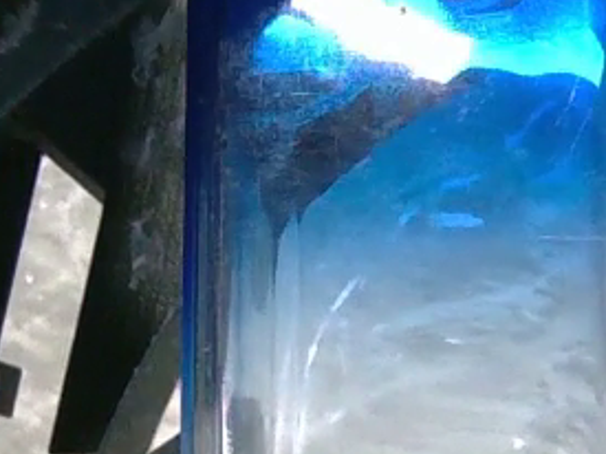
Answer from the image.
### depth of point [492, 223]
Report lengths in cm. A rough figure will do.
11

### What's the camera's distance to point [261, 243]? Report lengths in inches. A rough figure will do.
4

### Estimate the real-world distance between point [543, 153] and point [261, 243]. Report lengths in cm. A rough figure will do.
3

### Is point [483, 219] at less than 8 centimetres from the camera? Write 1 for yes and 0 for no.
0

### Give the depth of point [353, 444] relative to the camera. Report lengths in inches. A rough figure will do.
4

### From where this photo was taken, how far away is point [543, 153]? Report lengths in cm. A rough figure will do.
11

